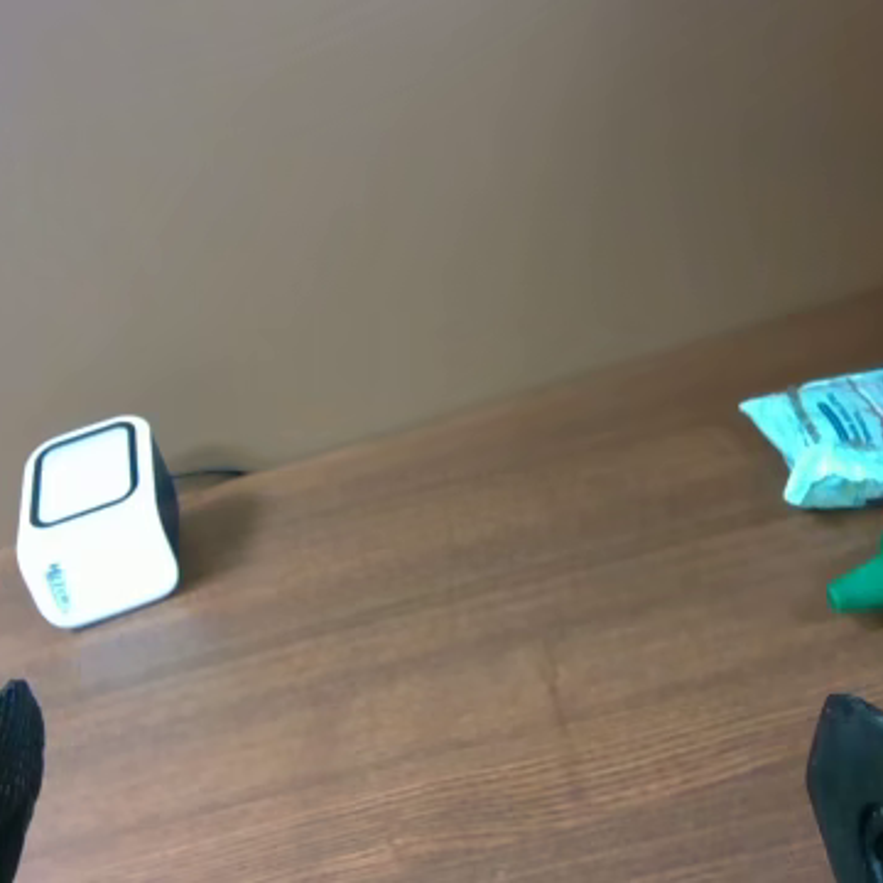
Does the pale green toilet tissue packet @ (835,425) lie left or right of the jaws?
right
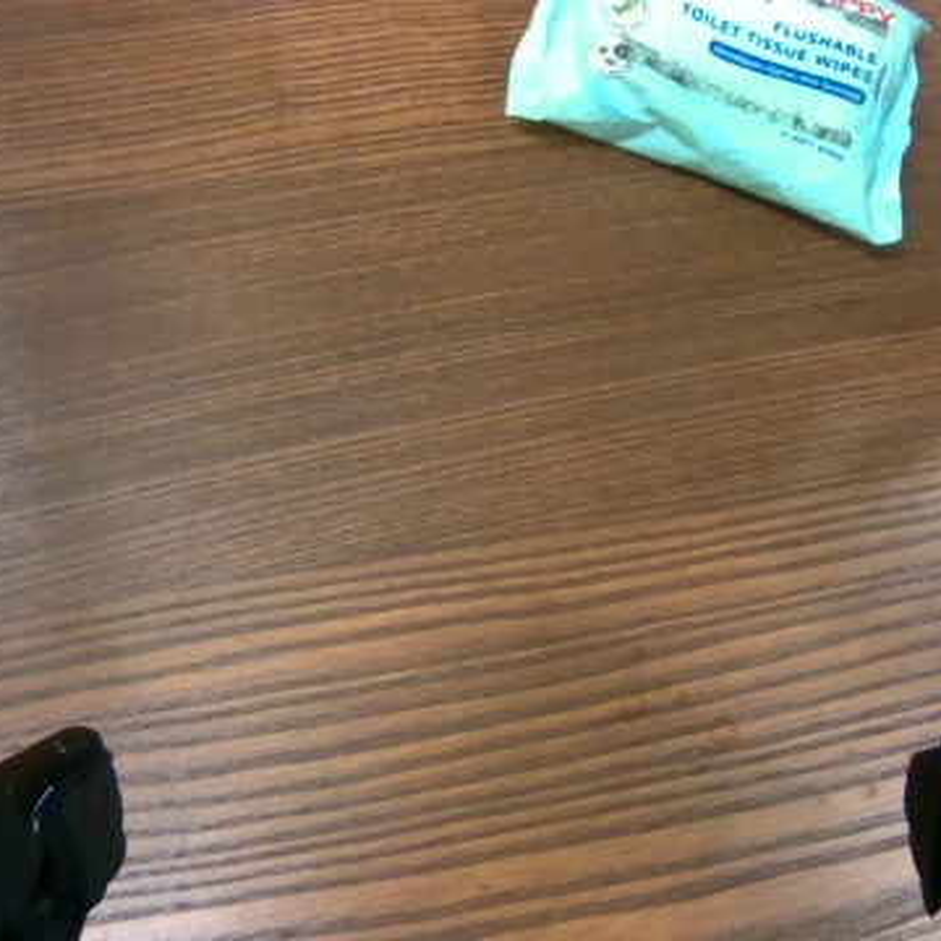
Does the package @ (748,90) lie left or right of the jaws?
right
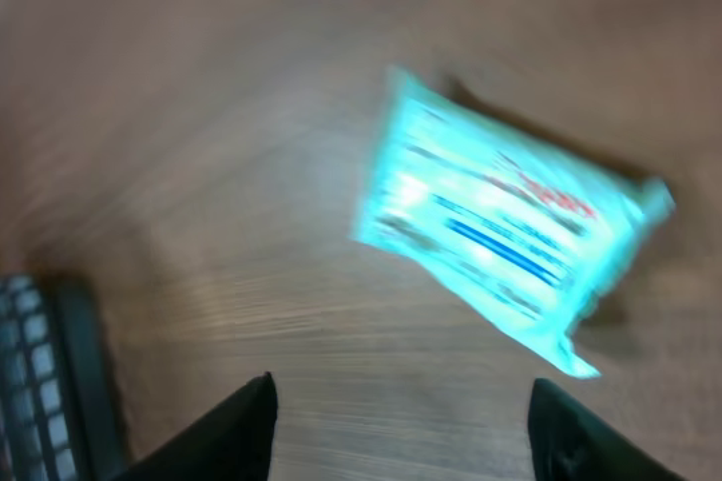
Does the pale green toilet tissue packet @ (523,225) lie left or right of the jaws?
right
